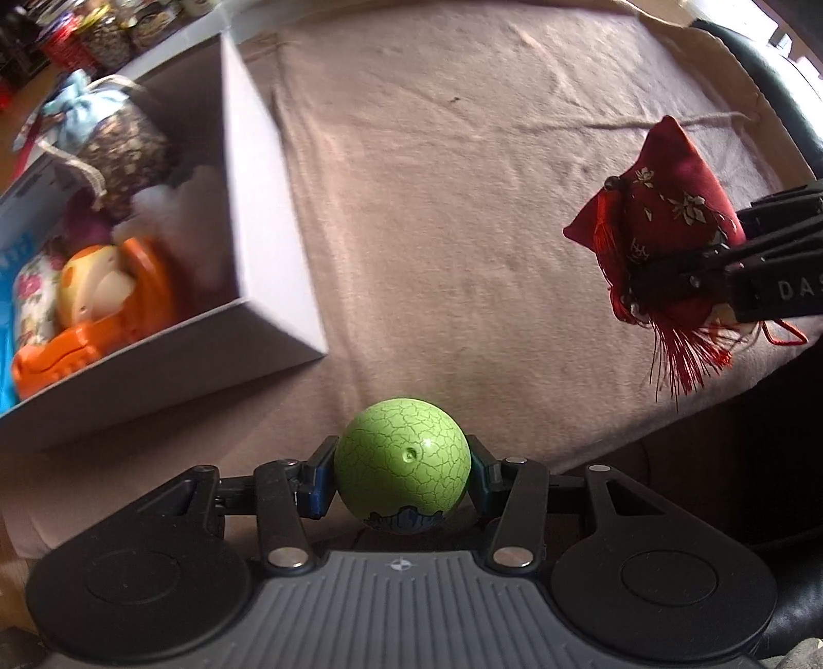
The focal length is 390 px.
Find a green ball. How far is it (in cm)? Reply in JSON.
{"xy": [403, 466], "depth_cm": 10.2}
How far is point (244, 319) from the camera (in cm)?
13.3
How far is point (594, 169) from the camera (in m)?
0.25
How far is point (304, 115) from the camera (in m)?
0.27
